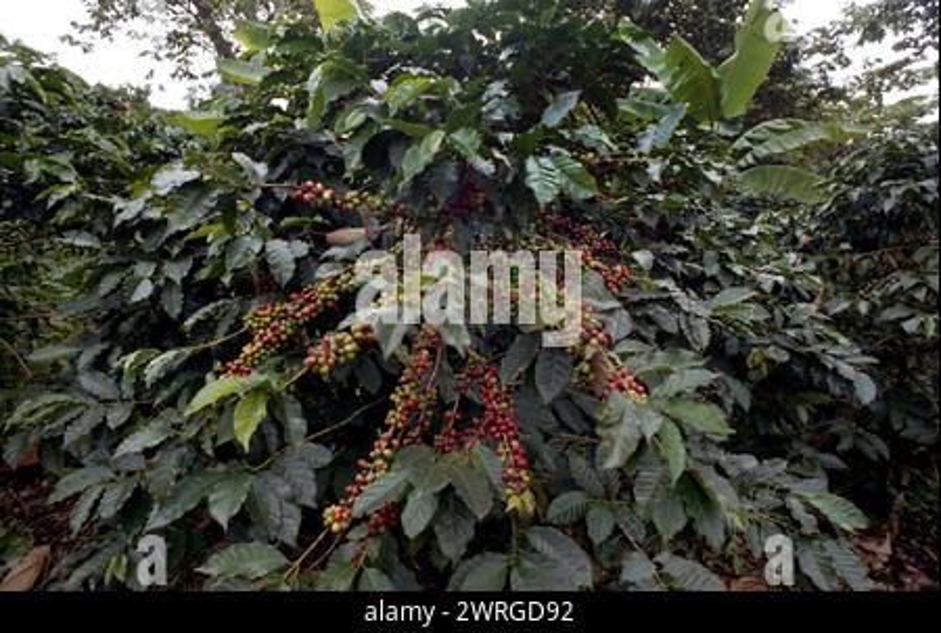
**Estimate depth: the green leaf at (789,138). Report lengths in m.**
2.82 m or so.

